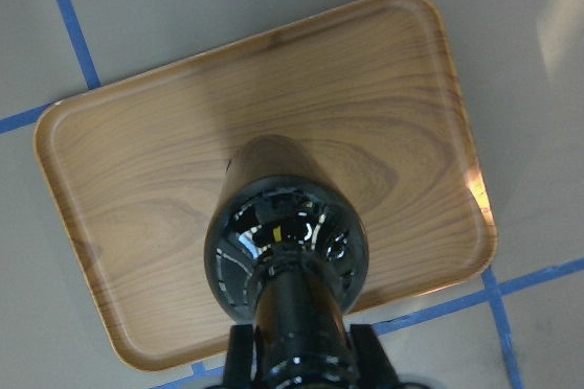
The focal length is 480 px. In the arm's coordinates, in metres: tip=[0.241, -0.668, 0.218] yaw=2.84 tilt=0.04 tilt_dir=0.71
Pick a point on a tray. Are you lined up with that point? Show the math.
Tray: at (355, 81)
Where the gripper would land: (301, 355)
Offset right in the image: about 0.051 m
Offset up in the image: about 0.103 m
Image right, in the arm's axes = (cos(yaw), sin(yaw)) = (cos(2.84), sin(2.84)) = (-0.955, 0.297)
Image up, in the arm's axes = (-sin(yaw), cos(yaw)) = (-0.297, -0.955)
Move = offset right * image right + offset up * image up = 0.051 * (-0.955, 0.297) + 0.103 * (-0.297, -0.955) = (-0.079, -0.083) m
Target = tip + move = (0.241, -0.668) + (-0.079, -0.083) = (0.162, -0.751) m
Length of the move = sqrt((-0.079)^2 + (-0.083)^2) = 0.115 m
Lined up (within 0.02 m)? 0.115 >= 0.02, so no
